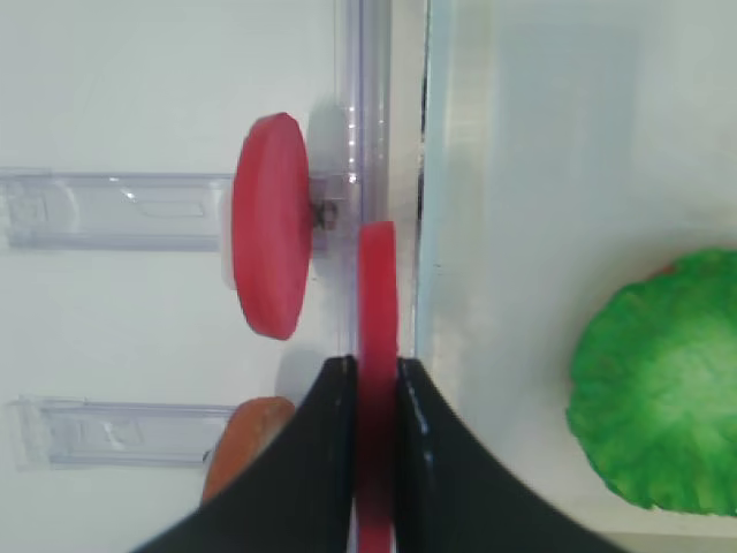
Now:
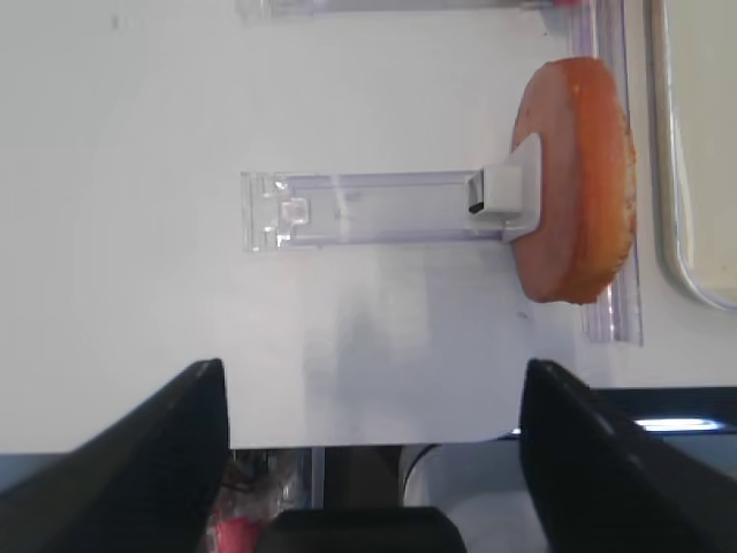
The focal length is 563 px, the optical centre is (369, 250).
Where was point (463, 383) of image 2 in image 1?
out of view
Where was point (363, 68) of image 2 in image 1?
[122, 308]
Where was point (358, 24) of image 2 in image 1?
[112, 263]
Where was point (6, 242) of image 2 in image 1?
out of view
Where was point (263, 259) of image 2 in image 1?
[48, 473]
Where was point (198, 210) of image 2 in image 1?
out of view
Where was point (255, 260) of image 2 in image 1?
[41, 474]
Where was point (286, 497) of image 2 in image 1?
out of view
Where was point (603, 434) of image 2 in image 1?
on the gripper
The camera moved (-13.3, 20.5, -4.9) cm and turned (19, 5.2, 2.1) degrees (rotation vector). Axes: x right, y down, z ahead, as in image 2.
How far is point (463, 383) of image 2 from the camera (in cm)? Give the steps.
Match in image 1: out of view, so can't triangulate
Depth ≈ 27.1 cm
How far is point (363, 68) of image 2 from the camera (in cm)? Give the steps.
Match in image 1: (122, 308)
Lens distortion: small
With the camera's turn undone = (122, 308) rotated by (-19, -5.2, -2.1) degrees = (35, 532)
Disparity in y = 532 − 68 = 464 px
Pixels from centre = 532 − 250 = 282 px
Depth = (focal length × move down − pixels from centre × move ahead) / disparity = (563 × 20.5 − 282 × (-4.9)) / 464 = (11541.5 − (-1381.8)) / 464 = 12923.3 / 464 = 27.9 cm
